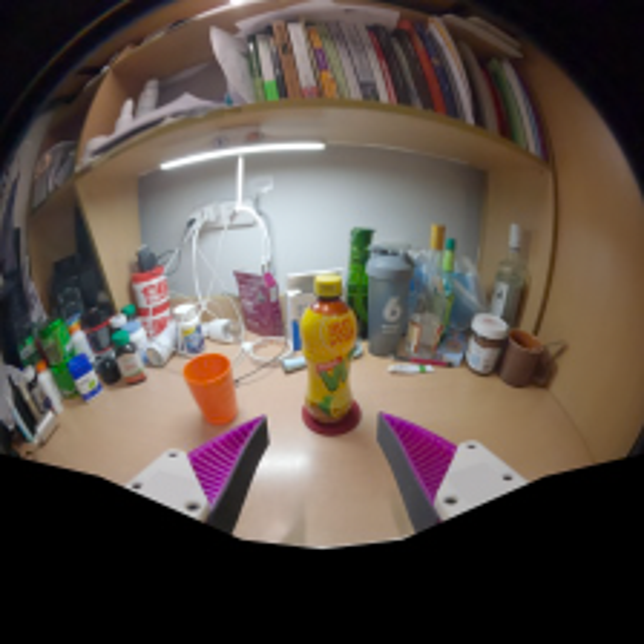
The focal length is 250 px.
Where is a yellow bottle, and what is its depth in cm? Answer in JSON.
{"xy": [329, 329], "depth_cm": 26.5}
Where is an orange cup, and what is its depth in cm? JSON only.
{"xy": [217, 398], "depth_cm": 31.7}
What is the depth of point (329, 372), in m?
0.292
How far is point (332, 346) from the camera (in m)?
0.271
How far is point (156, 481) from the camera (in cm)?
6.3
